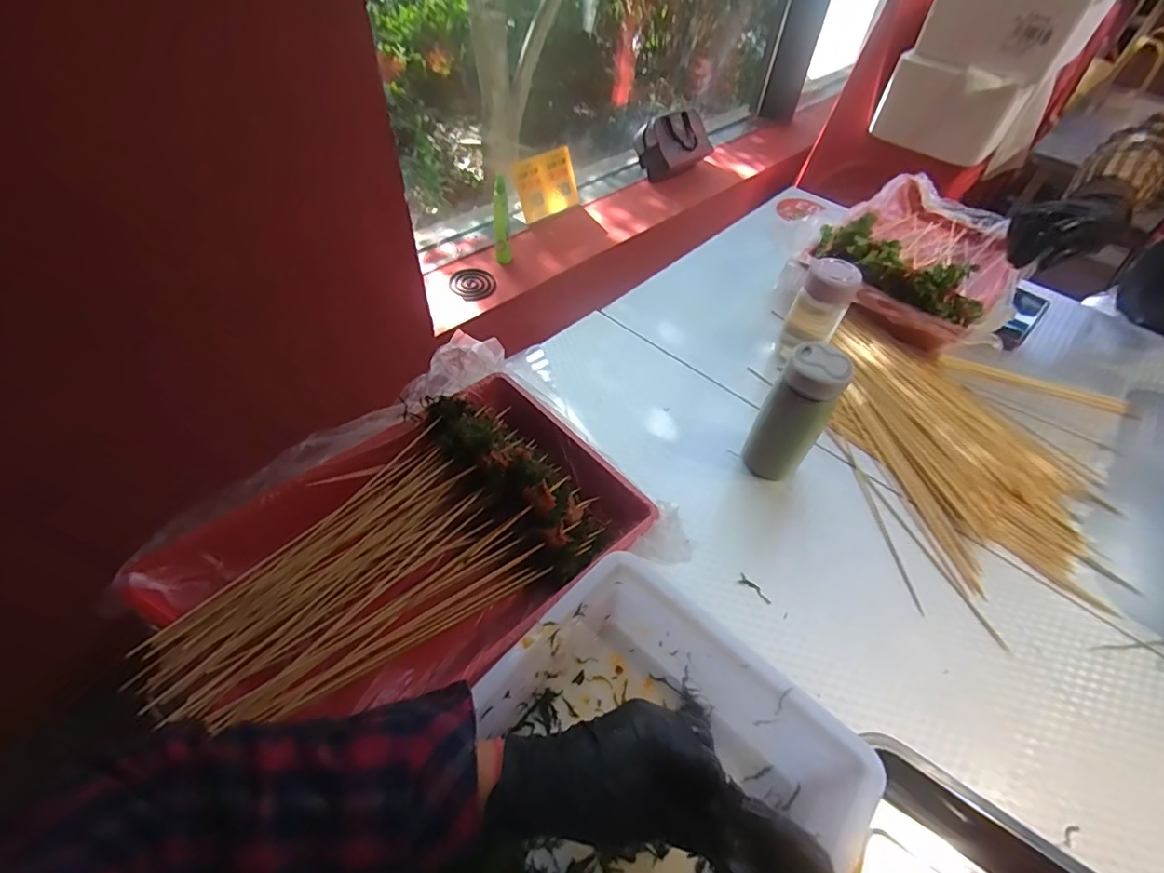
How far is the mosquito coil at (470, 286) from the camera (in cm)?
127.0
